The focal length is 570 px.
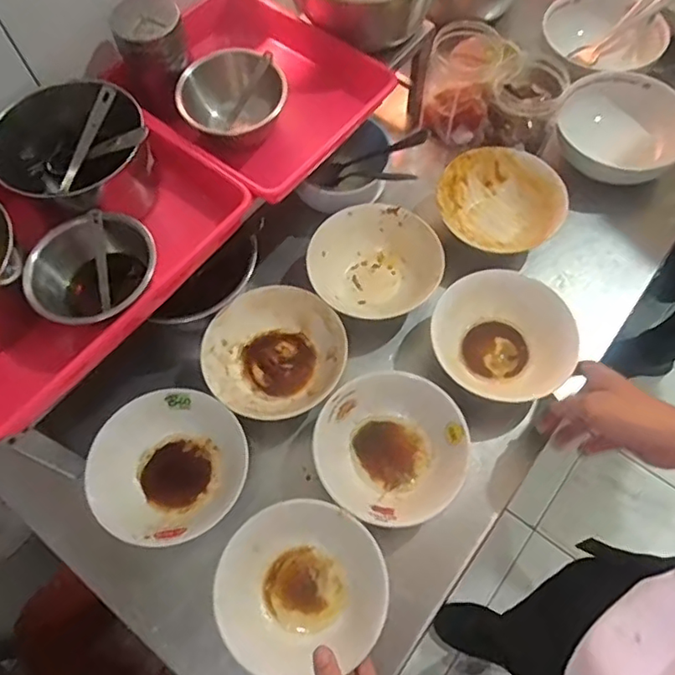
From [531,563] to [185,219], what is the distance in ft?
3.870

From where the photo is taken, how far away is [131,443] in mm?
617

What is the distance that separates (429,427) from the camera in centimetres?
63.1

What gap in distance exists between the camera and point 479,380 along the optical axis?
64.7 centimetres

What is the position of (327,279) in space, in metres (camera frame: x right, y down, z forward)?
(-0.012, -0.070, 0.689)

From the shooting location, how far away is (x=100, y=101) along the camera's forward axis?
0.560 m

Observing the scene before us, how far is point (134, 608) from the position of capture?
571 millimetres

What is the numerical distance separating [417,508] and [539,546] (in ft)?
3.204

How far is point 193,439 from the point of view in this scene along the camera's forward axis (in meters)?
0.628

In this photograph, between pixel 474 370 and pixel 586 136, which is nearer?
pixel 474 370

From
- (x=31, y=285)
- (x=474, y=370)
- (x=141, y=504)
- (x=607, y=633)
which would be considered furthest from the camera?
(x=474, y=370)

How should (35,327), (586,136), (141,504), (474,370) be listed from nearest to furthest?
(35,327) → (141,504) → (474,370) → (586,136)

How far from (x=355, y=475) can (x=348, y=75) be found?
0.444 meters

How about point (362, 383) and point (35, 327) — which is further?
point (362, 383)

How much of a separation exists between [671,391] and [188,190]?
59.42 inches

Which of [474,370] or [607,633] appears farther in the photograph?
[474,370]

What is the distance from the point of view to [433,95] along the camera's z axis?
0.786m

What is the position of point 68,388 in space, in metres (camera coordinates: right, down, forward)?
(-0.251, 0.047, 0.535)

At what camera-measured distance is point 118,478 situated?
1.981ft

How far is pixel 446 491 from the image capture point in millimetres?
594

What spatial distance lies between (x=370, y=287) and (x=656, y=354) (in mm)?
1210

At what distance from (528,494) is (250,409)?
107.4cm

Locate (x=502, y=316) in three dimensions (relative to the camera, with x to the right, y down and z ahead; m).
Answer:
(0.195, -0.024, 0.683)
